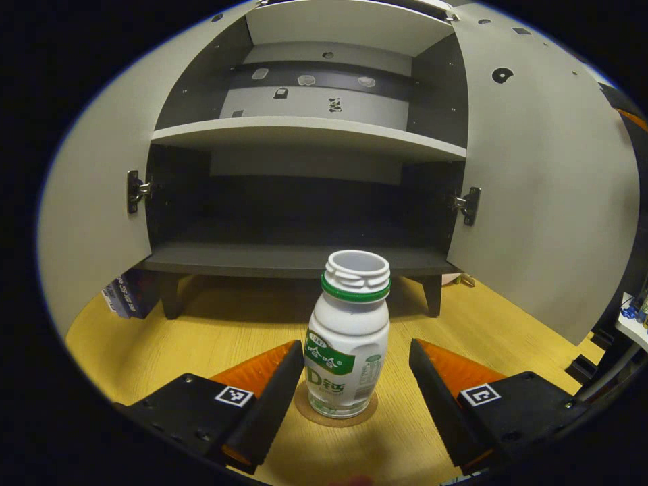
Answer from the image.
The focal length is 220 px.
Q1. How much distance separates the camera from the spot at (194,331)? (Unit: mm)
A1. 262 millimeters.

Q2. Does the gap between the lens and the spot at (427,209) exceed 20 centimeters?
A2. Yes.

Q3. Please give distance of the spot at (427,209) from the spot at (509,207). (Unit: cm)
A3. 18.2 centimeters.

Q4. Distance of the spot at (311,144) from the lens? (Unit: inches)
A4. 13.0 inches.

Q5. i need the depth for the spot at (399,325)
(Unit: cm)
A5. 30.5 centimeters.

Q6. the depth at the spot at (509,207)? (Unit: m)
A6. 0.173 meters.

